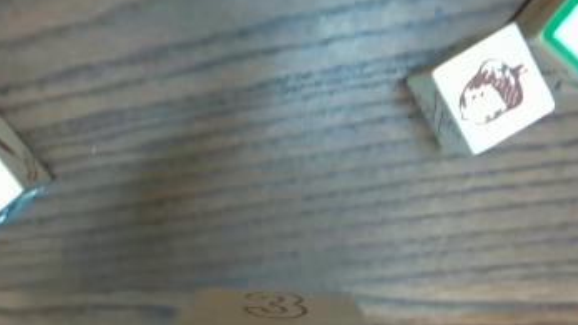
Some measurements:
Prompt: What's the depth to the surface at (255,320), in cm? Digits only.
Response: 8.8

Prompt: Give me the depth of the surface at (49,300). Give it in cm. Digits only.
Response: 19.8

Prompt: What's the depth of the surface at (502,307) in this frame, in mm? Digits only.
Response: 213

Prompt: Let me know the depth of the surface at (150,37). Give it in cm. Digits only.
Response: 19.4

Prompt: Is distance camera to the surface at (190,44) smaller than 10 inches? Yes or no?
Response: yes

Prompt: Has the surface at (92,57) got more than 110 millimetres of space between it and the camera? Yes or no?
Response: yes

